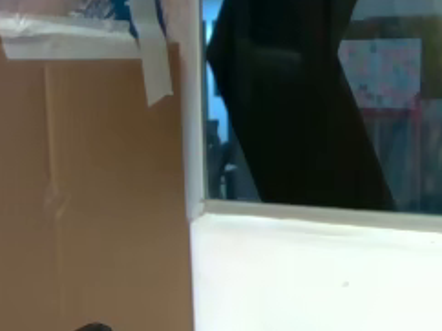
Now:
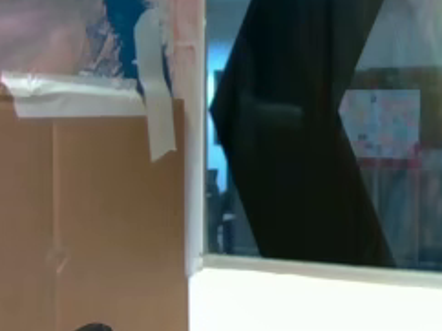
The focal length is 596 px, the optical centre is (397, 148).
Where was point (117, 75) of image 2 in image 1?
[109, 17]
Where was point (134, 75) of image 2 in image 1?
[126, 17]
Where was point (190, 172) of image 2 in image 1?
[188, 117]
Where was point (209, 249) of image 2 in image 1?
[210, 195]
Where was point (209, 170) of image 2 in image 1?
[209, 120]
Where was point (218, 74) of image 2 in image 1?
[213, 22]
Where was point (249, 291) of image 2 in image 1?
[248, 238]
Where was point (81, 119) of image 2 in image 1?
[73, 63]
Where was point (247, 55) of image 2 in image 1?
out of view
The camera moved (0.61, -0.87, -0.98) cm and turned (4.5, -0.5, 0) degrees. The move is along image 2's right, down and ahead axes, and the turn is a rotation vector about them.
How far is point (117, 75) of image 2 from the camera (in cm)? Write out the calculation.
In image 1: (109, 17)
Lens distortion: small
Corrected for the turn = (109, 17) rotated by (-4.5, 0.5, 0) degrees = (119, 66)
Disparity in y = 66 − 75 = -9 px, too small to triangulate
Estimated depth ≈ 70.8 cm
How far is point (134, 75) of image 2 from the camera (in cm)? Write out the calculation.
In image 1: (126, 17)
Lens distortion: small
Corrected for the turn = (126, 17) rotated by (-4.5, 0.5, 0) degrees = (136, 66)
Disparity in y = 66 − 75 = -9 px, too small to triangulate
Estimated depth ≈ 73.0 cm
